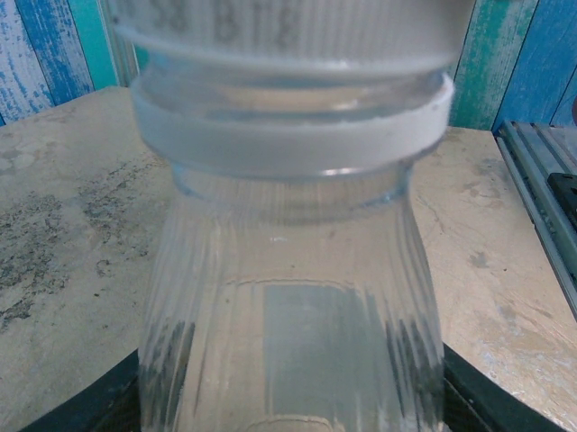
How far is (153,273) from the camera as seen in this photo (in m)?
0.272

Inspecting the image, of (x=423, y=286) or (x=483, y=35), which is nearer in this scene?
(x=423, y=286)

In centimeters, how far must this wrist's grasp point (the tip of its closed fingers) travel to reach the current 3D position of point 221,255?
16.4

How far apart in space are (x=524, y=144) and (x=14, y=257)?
0.627m

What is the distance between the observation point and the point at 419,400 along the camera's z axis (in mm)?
81

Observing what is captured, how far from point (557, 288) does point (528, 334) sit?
0.064 m

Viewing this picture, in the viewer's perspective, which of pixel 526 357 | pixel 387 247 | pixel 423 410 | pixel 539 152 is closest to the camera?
pixel 423 410

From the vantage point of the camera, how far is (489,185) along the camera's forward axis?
1.324ft

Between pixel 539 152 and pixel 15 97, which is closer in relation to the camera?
pixel 539 152

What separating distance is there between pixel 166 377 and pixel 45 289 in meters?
0.238

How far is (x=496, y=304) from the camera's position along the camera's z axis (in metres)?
0.258

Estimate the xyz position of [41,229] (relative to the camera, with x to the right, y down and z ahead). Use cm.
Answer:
(-22.9, 1.2, 32.0)

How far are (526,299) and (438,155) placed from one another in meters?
0.250

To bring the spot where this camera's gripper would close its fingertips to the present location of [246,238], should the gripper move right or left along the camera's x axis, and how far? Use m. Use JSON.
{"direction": "left", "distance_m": 0.034}

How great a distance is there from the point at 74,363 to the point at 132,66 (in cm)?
68.0

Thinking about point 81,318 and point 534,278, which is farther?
point 534,278

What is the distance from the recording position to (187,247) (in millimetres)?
269

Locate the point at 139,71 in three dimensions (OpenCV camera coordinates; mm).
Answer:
(-318, -306, 736)

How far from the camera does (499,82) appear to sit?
0.558 metres

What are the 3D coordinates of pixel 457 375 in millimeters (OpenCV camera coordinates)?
(30, 29, 63)

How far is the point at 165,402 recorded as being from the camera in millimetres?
82

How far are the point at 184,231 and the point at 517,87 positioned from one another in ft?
1.861

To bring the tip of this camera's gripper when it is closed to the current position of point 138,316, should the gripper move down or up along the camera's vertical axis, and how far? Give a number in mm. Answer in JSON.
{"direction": "down", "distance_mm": 36}

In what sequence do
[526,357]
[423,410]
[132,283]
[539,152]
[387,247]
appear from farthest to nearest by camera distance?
1. [539,152]
2. [387,247]
3. [132,283]
4. [526,357]
5. [423,410]

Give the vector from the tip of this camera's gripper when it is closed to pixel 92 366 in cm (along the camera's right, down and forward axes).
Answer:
(-12.1, 5.8, 11.6)

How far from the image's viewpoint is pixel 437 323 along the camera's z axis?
243mm

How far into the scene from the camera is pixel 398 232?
32.1 cm
